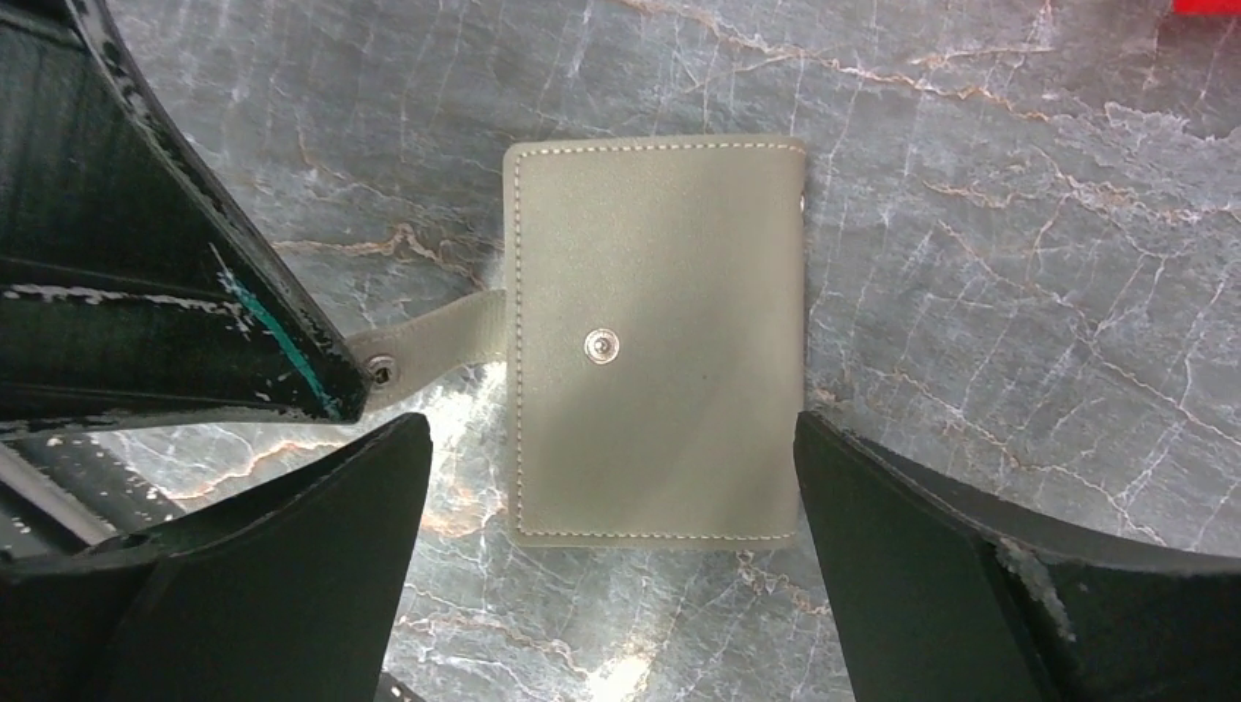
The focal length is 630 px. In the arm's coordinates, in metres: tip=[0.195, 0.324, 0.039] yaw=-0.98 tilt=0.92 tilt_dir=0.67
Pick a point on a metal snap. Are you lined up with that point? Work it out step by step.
Metal snap: pixel (600, 344)
Spot straight below the gripper: (622, 418)
Gap right in the picture: about -0.005 m
Gap up in the picture: about 0.021 m
Picture right, in the arm's axes = (cos(yaw), sin(yaw)) = (cos(-0.98), sin(-0.98)) = (0.557, -0.830)
Picture up, in the arm's axes = (-sin(yaw), cos(yaw)) = (0.830, 0.557)
Move = gap right * picture right + gap up * picture up = -0.005 * (0.557, -0.830) + 0.021 * (0.830, 0.557) = (0.015, 0.016) m
Goal = tip + move = (0.195, 0.324) + (0.015, 0.016) = (0.210, 0.340) m
Distance to move = sqrt(0.015^2 + 0.016^2) = 0.022 m
Lined up (within 0.02 m)? 0.022 >= 0.02, so no
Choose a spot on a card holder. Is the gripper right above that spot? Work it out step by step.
Card holder: pixel (644, 322)
Spot straight below the gripper: (622, 418)
Gap right in the picture: about 0.006 m
Gap up in the picture: about 0.027 m
Picture right, in the arm's axes = (cos(yaw), sin(yaw)) = (cos(-0.98), sin(-0.98)) = (0.557, -0.830)
Picture up, in the arm's axes = (-sin(yaw), cos(yaw)) = (0.830, 0.557)
Move = gap right * picture right + gap up * picture up = 0.006 * (0.557, -0.830) + 0.027 * (0.830, 0.557) = (0.026, 0.010) m
Goal = tip + move = (0.195, 0.324) + (0.026, 0.010) = (0.221, 0.334) m
Distance to move = sqrt(0.026^2 + 0.010^2) = 0.028 m
Lined up (within 0.02 m)? 0.028 >= 0.02, so no
